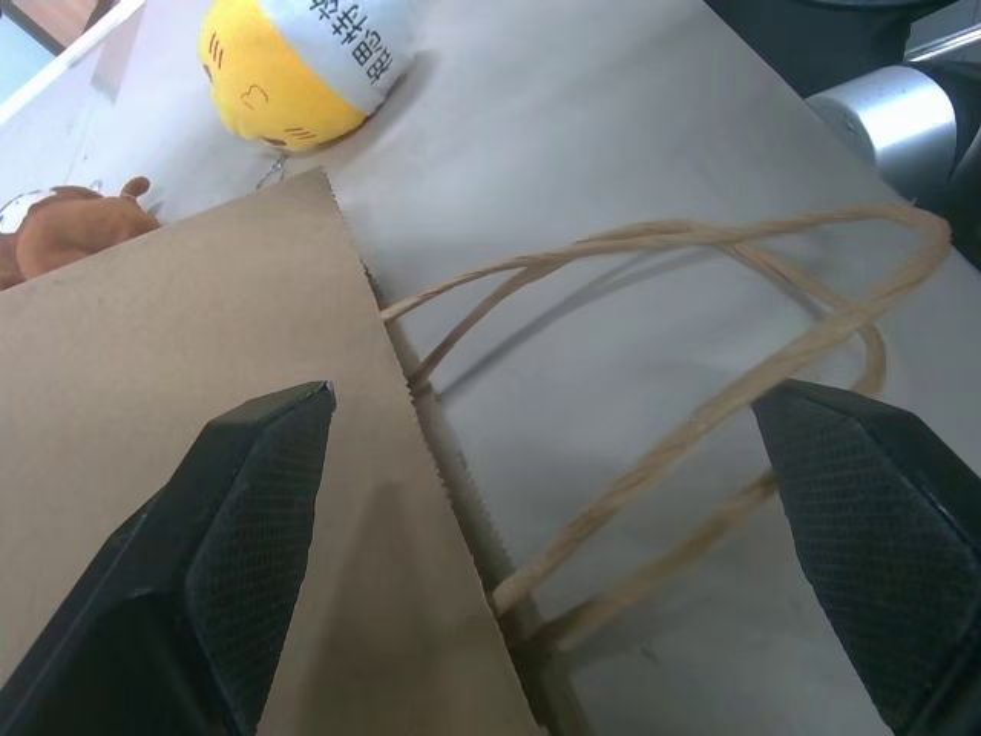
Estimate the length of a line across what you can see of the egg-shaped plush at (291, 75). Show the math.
True size ≈ 7.5 cm
Endpoints: (207, 75), (400, 75)
Size in pixels = 400 - 207 = 193 px
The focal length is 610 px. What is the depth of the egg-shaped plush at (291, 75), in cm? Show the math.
Distance from the camera = focal length · true size / size in pixels = 610 · 7.5 / 193 = 23.7 cm
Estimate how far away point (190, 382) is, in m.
0.140
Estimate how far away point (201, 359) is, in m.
0.143
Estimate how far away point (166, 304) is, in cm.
15.6
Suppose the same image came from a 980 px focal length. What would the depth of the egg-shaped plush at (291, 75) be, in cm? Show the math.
Distance from the camera = focal length · true size / size in pixels = 980 · 7.5 / 193 = 38.1 cm
